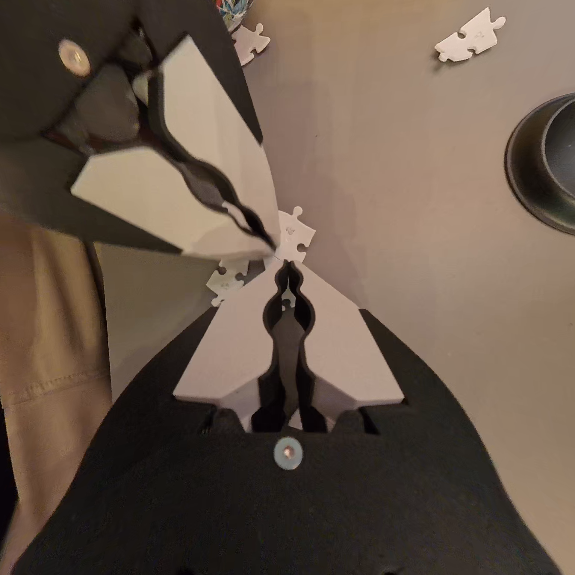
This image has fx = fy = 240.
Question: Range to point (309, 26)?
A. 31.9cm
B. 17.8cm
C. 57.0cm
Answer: B

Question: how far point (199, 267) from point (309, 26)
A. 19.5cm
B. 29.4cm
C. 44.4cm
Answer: A

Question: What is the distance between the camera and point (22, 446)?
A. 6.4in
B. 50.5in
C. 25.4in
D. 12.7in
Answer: A

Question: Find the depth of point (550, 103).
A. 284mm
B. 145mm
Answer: B

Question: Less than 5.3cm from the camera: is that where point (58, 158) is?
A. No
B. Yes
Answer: A

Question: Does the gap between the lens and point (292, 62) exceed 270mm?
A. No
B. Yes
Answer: A

